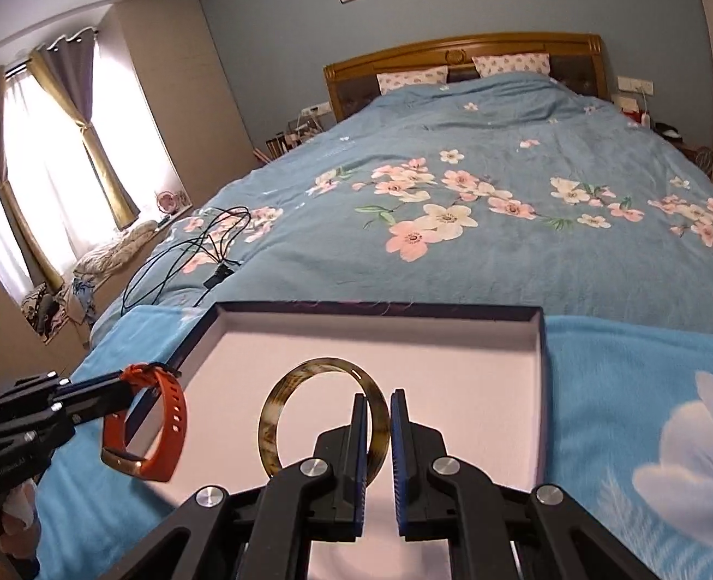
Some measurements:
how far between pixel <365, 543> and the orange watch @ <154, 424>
0.214 meters
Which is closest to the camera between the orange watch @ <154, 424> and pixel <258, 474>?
pixel <258, 474>
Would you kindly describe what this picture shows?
A black gripper is by a brown and gold ring over a shallow white tray with dark edges, with an orange wristband on the left and a bed with a blue floral cover behind, in a bedroom with a curtained window.
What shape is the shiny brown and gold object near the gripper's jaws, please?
A round ring
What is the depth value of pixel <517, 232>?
0.441 meters
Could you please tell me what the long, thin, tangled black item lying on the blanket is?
A black cable
